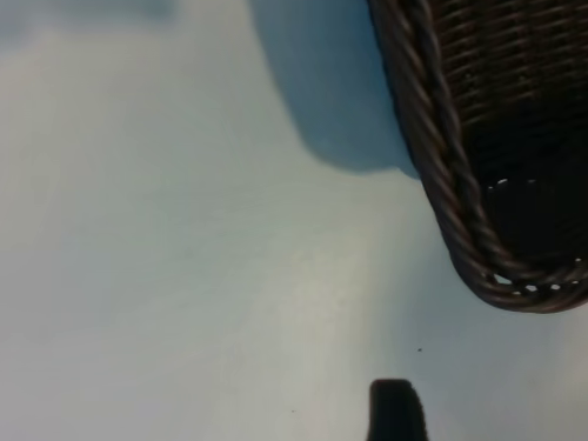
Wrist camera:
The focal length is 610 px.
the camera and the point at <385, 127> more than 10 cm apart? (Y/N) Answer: Y
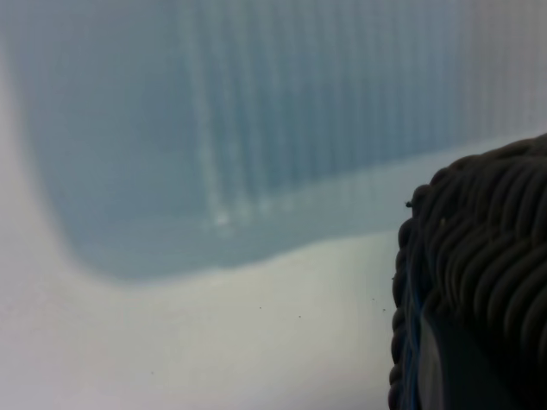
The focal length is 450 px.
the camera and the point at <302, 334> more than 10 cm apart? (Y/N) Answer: Y
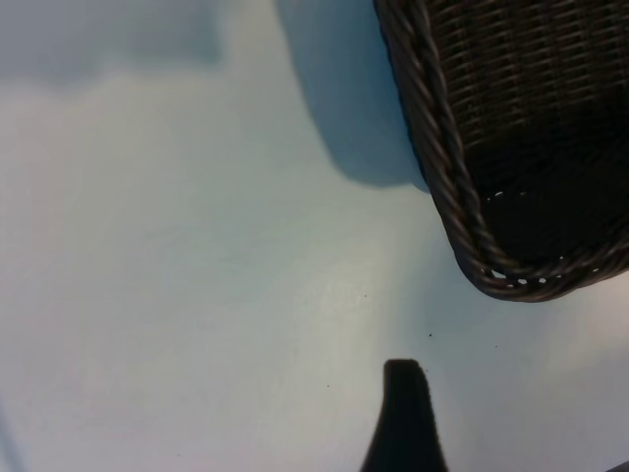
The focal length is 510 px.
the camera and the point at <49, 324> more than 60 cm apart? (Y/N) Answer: N
